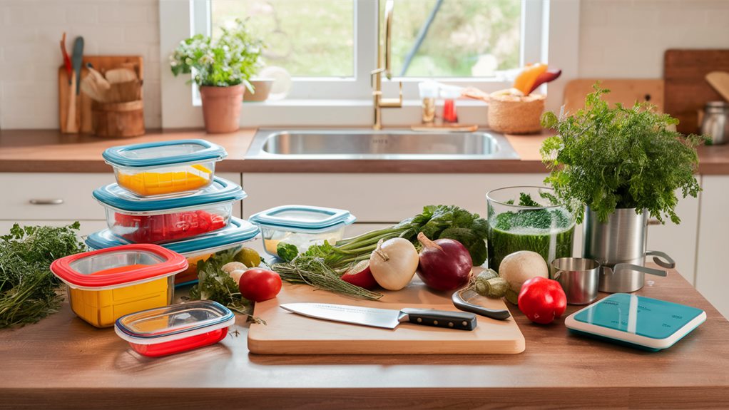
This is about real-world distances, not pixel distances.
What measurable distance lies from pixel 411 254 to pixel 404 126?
200 cm

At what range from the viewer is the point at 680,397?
3.95 ft

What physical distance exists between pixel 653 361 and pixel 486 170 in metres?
1.56

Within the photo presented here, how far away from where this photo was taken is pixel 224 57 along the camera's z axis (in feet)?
10.5

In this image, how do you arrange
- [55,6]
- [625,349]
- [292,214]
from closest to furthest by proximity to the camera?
[625,349]
[292,214]
[55,6]

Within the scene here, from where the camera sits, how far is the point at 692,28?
342cm

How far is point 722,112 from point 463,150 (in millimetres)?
1054

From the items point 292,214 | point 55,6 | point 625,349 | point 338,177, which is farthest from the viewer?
point 55,6

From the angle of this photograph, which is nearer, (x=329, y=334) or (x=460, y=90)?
(x=329, y=334)

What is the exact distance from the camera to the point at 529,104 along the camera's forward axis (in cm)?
321

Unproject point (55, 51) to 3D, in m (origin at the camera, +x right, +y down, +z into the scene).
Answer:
(-1.33, -0.66, 3.39)

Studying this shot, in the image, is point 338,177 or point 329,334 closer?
point 329,334

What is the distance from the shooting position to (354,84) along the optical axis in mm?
3629

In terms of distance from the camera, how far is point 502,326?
1357mm

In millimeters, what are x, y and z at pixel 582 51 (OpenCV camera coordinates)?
(950, -668, 3441)

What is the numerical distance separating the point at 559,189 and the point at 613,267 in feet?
0.63

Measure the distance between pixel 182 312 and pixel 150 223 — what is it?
0.92ft

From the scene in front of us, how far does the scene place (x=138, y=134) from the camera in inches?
128

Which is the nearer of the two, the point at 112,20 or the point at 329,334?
the point at 329,334

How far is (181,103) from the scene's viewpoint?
343 centimetres

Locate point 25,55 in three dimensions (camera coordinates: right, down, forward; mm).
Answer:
(-1457, -643, 3393)

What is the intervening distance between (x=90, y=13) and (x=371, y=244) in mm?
2252

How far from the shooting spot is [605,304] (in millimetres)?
1454
